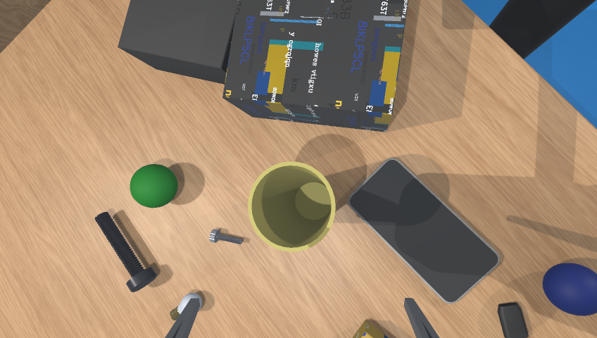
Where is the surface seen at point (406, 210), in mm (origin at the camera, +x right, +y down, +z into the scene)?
(108, 42, 321)

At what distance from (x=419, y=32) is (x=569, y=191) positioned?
0.690 feet

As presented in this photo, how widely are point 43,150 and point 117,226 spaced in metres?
0.152

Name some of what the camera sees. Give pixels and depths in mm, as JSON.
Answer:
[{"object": "bulb", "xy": [184, 301], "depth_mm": 348}, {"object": "bolt", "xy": [217, 236], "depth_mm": 358}, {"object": "phone", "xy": [423, 231], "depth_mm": 317}, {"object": "cup", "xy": [291, 206], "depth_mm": 334}, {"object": "ball", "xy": [572, 289], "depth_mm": 262}, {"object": "box", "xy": [317, 60], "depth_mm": 274}]

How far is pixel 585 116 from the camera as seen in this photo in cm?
82.8

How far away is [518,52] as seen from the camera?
0.555 metres

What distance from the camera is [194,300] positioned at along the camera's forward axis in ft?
0.441

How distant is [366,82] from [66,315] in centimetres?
45.0

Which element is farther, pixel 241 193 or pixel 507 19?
pixel 507 19

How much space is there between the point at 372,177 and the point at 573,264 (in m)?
0.184

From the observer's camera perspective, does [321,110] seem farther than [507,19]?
No

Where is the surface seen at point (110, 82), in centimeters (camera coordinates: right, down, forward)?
(-23.9, -11.0, 41.0)

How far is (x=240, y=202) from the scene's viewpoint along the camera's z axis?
36.5 centimetres

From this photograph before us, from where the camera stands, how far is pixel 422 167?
32.8 centimetres

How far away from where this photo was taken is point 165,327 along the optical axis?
37.4 centimetres

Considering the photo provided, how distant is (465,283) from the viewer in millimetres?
306

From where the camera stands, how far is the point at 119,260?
0.391 metres
